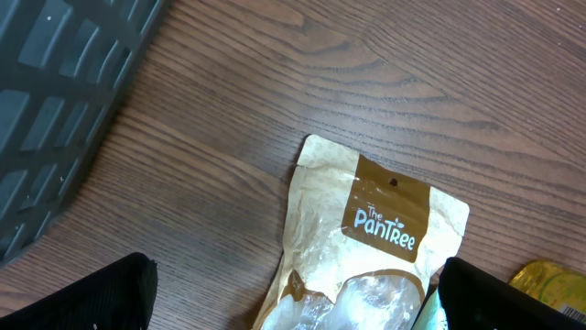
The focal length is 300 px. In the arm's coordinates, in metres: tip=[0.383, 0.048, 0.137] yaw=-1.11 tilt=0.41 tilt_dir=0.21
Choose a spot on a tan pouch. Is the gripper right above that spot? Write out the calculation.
Tan pouch: at (375, 225)
Going straight down, the gripper lands at: (273, 197)
Gap right in the image ≈ 0.073 m
Gap up in the image ≈ -0.015 m
Image right, in the arm's axes = (cos(yaw), sin(yaw)) = (cos(-1.11), sin(-1.11)) = (0.445, -0.896)
Image up, in the arm's axes = (-sin(yaw), cos(yaw)) = (0.896, 0.445)
Move = gap right × image right + gap up × image up = 0.073 × (0.445, -0.896) + (-0.015) × (0.896, 0.445) = (0.019, -0.072) m
Goal = tip + move = (0.383, 0.048) + (0.019, -0.072) = (0.402, -0.024) m
Distance to move = √(0.019² + (-0.072)²) = 0.074 m
Lined up (within 0.02 m)? 0.074 ≥ 0.02, so no
